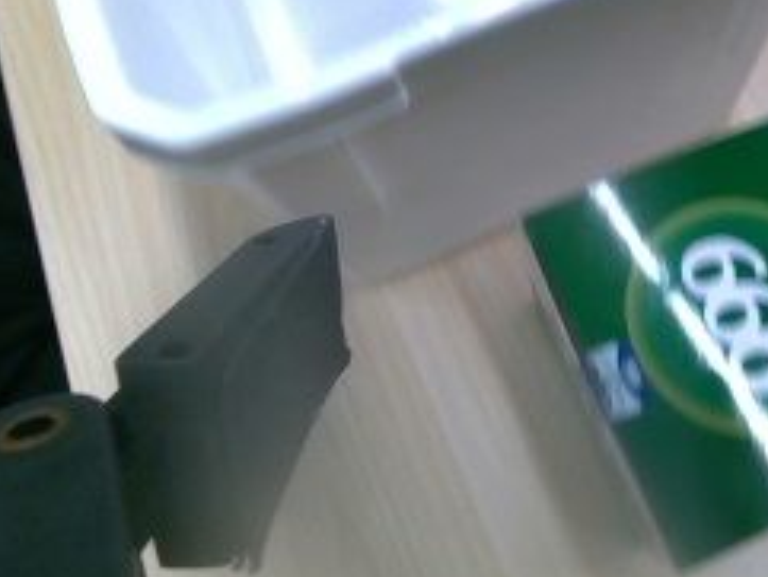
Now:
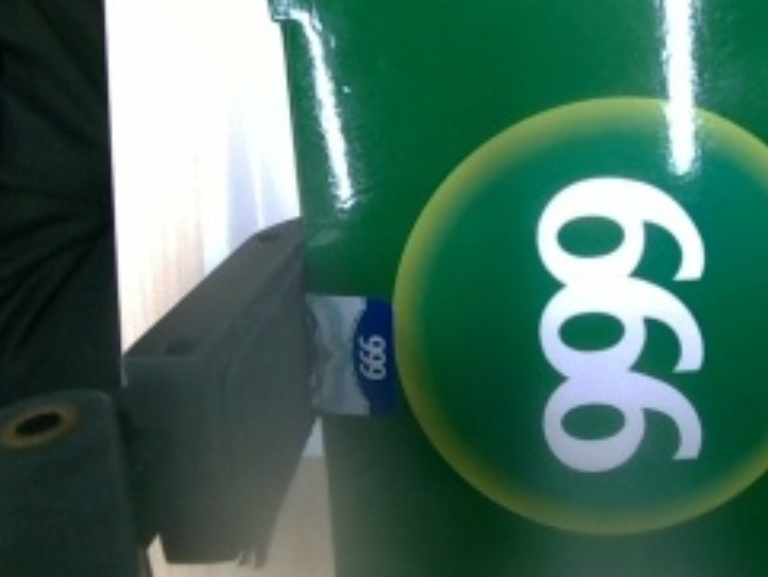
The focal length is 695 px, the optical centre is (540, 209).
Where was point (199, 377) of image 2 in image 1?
on the gripper
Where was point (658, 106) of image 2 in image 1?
out of view
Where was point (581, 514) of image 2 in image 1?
out of view
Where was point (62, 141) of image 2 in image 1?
out of view
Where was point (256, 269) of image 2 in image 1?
on the gripper
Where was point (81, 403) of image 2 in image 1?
on the gripper
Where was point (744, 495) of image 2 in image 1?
out of view
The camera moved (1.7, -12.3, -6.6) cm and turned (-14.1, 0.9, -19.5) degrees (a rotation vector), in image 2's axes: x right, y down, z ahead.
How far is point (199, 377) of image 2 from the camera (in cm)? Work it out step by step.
Same point in image 1: it moves with the camera, so can't triangulate
Depth by eye ≈ 6.4 cm
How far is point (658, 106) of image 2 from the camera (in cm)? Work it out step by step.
Same point in image 1: out of view, so can't triangulate
Depth by eye ≈ 7.8 cm
